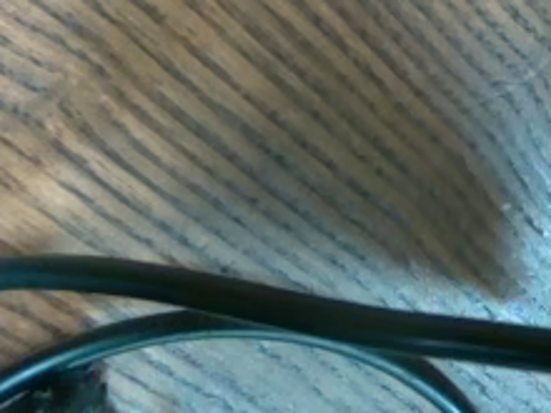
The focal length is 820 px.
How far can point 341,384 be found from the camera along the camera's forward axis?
109mm

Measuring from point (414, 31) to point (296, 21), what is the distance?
0.043 ft

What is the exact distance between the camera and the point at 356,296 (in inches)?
4.04

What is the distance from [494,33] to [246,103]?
0.029 metres

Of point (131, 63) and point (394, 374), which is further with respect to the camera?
point (394, 374)

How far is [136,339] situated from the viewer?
98 millimetres

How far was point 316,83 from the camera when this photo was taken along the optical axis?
0.087 m

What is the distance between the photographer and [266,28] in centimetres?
8.3

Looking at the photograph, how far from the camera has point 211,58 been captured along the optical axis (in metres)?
0.084

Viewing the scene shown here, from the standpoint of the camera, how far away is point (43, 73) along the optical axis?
82mm

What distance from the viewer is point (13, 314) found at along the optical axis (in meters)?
0.095

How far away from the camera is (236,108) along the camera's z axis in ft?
0.287

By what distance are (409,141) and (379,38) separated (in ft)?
0.043

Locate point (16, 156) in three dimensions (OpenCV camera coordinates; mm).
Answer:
(-26, -5, 86)

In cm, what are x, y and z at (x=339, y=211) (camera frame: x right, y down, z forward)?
(0.8, 0.0, 9.6)

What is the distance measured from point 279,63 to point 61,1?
22 millimetres

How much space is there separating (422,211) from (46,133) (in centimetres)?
4.3

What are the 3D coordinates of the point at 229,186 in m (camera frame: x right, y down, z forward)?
(-0.005, -0.002, 0.092)
